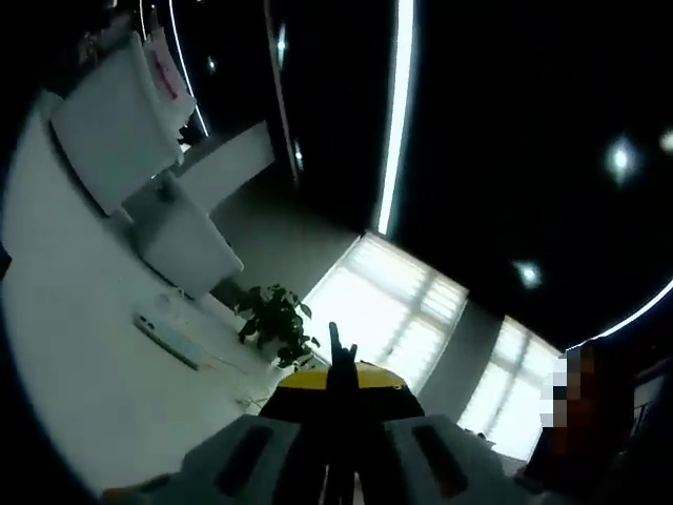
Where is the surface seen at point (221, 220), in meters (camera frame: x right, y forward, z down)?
(-2.102, 3.368, -0.628)

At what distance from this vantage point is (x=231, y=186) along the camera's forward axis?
2.840 m

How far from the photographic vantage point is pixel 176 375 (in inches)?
9.28

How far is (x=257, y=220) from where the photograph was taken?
132.70 inches

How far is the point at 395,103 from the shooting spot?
1.461 metres

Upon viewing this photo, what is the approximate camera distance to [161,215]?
48.1 centimetres

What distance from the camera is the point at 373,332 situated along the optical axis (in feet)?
8.255

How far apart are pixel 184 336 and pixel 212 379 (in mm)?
138

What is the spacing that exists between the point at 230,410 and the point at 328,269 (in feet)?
8.613

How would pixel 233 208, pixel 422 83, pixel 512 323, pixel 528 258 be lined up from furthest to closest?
pixel 233 208
pixel 512 323
pixel 528 258
pixel 422 83

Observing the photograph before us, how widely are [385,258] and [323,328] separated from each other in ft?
4.164

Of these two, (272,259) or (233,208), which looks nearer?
(272,259)

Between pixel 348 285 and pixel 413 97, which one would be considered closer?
pixel 413 97

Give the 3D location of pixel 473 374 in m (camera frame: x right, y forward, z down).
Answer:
(1.673, 2.211, 1.506)

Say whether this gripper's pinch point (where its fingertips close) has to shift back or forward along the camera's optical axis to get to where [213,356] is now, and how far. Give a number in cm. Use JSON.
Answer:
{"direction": "forward", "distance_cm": 34.2}

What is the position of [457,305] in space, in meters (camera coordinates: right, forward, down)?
(1.560, 2.704, 0.664)

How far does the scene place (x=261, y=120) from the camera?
2.571 metres

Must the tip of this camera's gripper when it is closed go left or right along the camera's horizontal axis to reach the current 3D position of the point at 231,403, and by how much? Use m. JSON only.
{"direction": "left", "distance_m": 0.209}

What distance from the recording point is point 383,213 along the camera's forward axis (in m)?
2.599

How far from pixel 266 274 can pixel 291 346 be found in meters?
2.135

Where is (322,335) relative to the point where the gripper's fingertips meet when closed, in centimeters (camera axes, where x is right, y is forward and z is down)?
(-24.9, 236.0, 86.2)

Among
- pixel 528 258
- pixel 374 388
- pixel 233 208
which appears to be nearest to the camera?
pixel 374 388

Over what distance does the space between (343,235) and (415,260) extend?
1104 mm

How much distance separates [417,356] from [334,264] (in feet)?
5.224

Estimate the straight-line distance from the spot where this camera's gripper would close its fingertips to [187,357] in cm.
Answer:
39.8

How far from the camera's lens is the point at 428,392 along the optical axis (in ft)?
7.017
